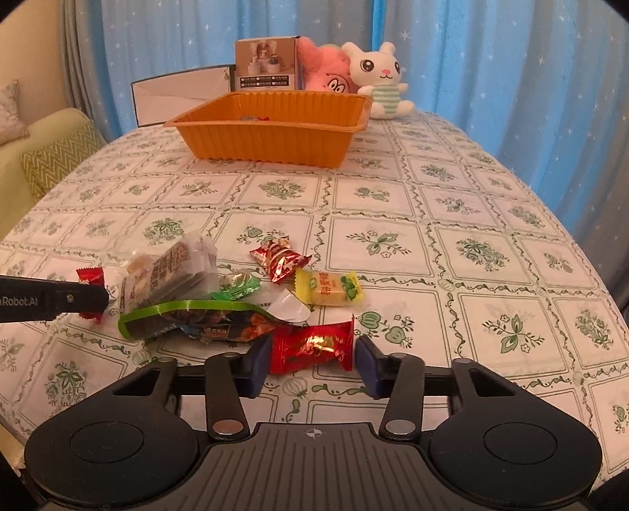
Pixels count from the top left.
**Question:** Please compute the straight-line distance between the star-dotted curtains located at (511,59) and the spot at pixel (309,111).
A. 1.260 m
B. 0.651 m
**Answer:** B.

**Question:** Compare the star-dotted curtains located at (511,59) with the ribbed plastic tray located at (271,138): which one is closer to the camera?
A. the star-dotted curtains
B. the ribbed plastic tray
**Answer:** B.

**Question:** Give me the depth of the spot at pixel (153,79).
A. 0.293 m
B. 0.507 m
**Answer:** B.

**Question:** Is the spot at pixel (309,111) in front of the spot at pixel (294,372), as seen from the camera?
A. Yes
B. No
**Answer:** B.

